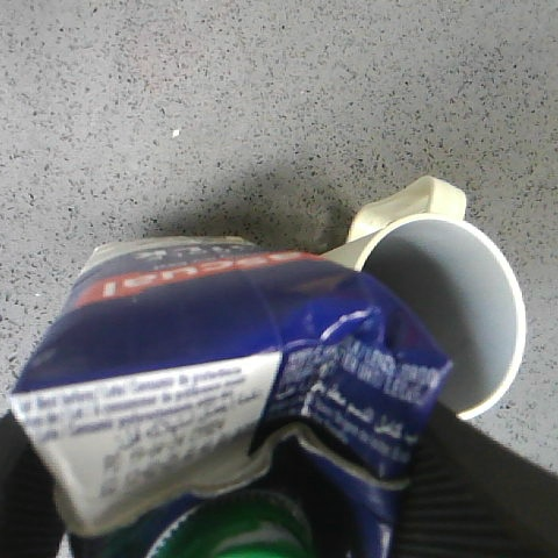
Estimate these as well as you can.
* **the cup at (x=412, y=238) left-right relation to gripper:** right
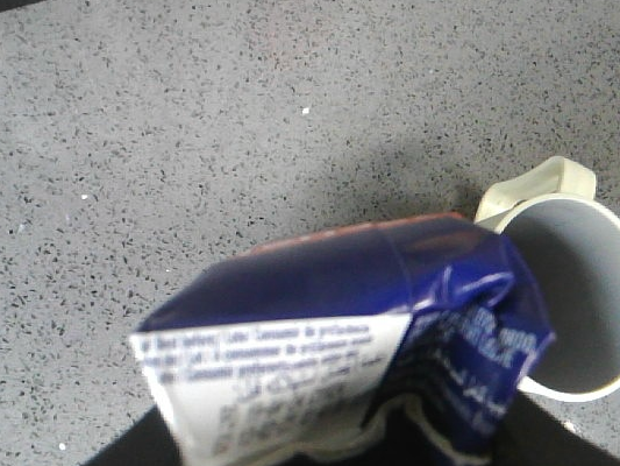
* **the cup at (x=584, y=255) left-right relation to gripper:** right
